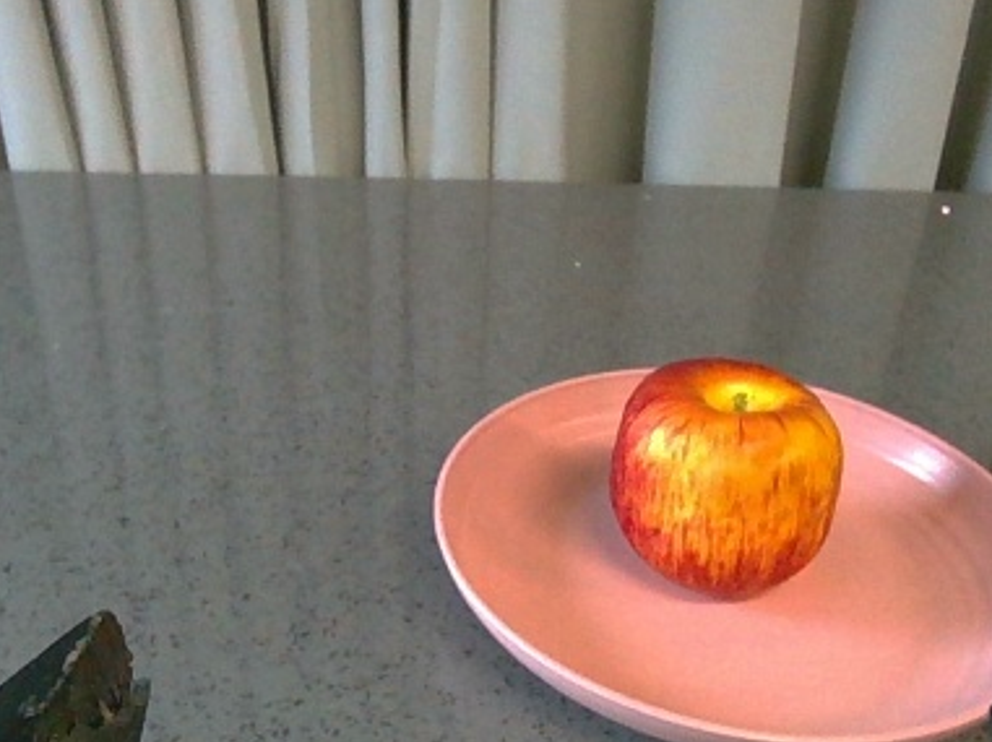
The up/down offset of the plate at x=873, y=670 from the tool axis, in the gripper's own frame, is 6.0 inches down.
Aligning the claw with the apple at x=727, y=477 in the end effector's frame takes 2.8 inches right and 3.9 inches down.
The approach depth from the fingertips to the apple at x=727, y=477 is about 6.8 inches.
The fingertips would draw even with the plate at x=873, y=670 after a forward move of 5.9 inches.
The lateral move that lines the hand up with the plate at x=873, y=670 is 4.6 inches right.
